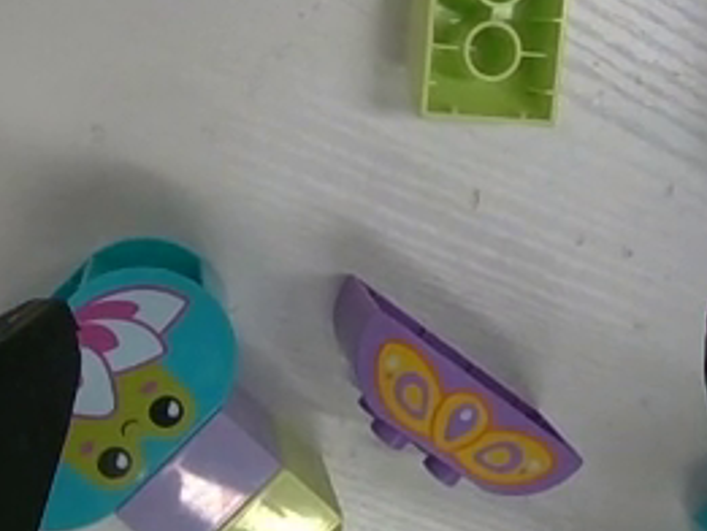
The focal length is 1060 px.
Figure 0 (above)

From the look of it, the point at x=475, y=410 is 24 centimetres from the camera.
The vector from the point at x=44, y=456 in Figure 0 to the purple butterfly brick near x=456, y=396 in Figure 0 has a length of 11 centimetres.
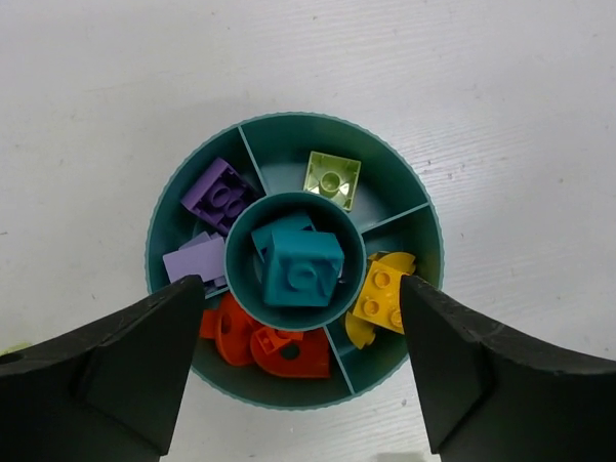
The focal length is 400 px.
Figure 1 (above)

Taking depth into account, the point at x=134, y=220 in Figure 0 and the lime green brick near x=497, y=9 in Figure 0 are 10 centimetres apart.
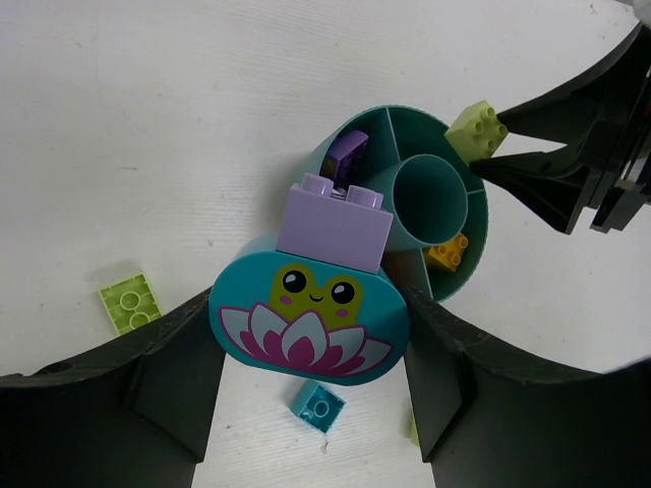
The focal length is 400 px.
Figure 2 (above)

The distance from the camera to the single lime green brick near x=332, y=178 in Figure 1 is 25 centimetres.
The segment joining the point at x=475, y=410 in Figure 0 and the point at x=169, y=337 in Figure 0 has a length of 7 centimetres.
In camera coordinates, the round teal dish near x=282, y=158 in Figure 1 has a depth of 27 centimetres.
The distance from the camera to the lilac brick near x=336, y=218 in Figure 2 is 12 centimetres.
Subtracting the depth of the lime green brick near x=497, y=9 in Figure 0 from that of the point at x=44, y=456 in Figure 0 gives -9 centimetres.
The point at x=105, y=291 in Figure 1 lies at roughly 29 centimetres from the camera.
